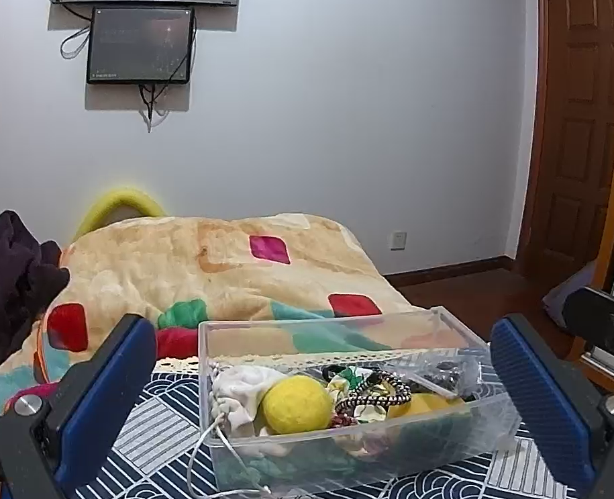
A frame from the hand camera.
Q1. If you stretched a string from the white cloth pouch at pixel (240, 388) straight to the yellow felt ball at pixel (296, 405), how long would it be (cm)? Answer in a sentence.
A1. The distance is about 4.2 cm.

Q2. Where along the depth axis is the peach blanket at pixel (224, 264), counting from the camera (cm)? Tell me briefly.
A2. Close to 80.4 cm.

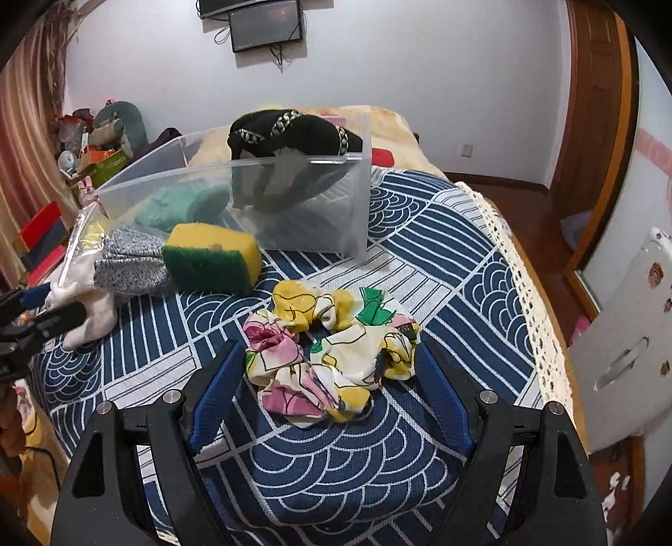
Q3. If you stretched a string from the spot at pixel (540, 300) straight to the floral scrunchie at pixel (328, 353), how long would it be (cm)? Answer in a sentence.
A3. The distance is about 16.1 cm.

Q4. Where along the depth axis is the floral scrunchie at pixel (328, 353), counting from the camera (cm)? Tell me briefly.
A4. Close to 10.9 cm.

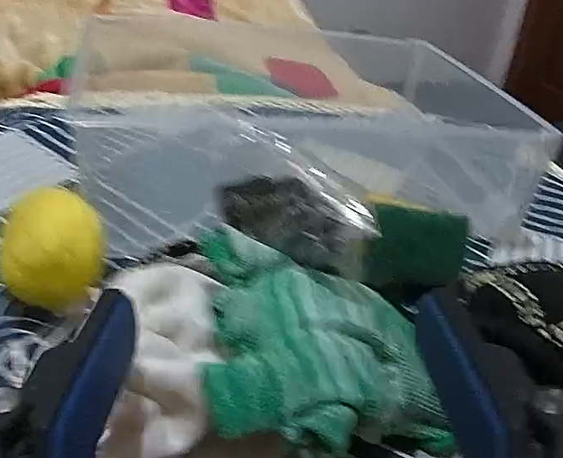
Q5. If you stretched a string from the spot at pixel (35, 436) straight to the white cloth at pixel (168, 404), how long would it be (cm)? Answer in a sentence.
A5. The distance is about 6.6 cm.

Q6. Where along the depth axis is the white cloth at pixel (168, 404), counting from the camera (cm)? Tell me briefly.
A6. Close to 13.3 cm.

